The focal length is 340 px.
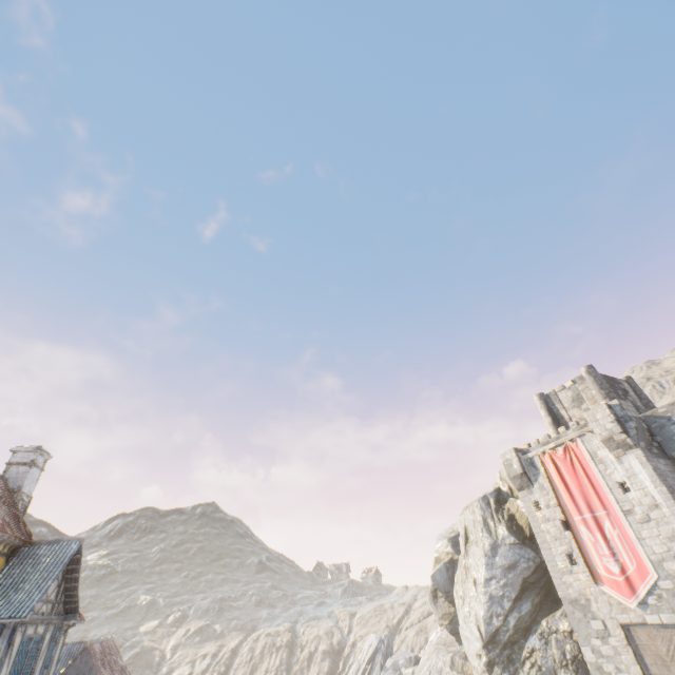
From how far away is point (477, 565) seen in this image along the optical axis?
92.3ft

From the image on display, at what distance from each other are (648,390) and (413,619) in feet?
203

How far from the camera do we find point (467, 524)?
3284 cm

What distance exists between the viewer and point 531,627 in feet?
78.7

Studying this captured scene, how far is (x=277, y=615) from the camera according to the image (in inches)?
2744

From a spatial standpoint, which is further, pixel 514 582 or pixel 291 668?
pixel 291 668

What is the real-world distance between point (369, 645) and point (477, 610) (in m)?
22.8

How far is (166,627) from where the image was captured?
6366 centimetres

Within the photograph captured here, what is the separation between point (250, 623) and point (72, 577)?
65.2m

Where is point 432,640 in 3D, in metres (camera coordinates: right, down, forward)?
(9.95, 31.61, 35.19)

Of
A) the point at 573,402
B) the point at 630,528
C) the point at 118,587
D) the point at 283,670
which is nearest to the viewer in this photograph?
the point at 630,528

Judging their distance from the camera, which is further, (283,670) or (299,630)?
(299,630)

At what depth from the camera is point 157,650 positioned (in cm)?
5569

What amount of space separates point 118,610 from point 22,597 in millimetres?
77354

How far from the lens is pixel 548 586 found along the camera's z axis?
968 inches

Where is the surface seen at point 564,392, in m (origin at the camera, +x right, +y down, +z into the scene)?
(19.86, 4.84, 29.48)

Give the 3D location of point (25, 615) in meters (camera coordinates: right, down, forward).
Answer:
(-11.82, 10.54, 12.80)

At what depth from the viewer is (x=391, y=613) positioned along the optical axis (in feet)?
200

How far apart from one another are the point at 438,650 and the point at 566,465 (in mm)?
24414

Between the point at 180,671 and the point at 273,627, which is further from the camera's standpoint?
the point at 273,627

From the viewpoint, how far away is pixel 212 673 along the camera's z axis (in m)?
49.7

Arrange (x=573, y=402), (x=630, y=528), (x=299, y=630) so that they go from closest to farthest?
1. (x=630, y=528)
2. (x=573, y=402)
3. (x=299, y=630)

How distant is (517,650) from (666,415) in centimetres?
1922
